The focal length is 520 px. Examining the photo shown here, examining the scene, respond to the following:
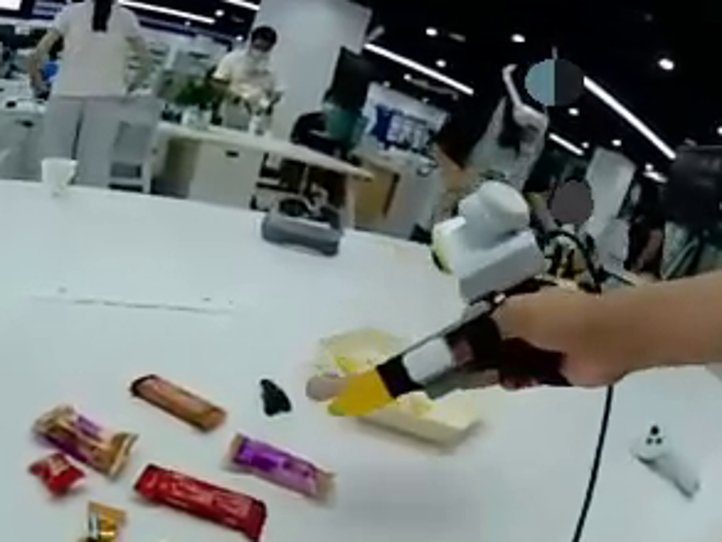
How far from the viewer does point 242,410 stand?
469mm

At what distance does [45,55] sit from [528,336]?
2.654 m

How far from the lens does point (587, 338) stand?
327mm

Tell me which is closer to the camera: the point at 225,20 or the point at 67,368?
the point at 67,368

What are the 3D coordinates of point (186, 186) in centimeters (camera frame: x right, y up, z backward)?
(-101.8, 52.4, -295.0)

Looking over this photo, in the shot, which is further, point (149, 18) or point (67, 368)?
point (149, 18)

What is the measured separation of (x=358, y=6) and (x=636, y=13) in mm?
3138

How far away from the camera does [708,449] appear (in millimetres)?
800

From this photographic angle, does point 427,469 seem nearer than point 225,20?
Yes

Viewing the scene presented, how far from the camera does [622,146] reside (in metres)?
5.532

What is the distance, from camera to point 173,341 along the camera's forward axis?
21.71 inches

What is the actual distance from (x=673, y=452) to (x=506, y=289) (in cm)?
53.4

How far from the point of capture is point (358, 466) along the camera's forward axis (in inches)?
17.54

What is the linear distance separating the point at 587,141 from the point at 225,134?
418.6 centimetres

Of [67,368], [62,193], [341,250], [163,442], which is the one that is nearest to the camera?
[163,442]

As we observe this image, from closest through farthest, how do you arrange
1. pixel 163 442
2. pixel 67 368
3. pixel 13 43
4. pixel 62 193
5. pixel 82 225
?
pixel 163 442 < pixel 67 368 < pixel 82 225 < pixel 62 193 < pixel 13 43

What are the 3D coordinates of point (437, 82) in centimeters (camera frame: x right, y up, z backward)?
(93.6, 229.8, -601.9)

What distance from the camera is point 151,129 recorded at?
8.752 feet

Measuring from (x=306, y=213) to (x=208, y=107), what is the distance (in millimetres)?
2424

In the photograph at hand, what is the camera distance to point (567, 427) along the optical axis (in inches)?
26.86

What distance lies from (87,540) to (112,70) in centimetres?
240.4

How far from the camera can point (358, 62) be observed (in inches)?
157.13

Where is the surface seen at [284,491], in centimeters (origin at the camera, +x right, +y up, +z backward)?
(-5.9, -17.2, -38.1)
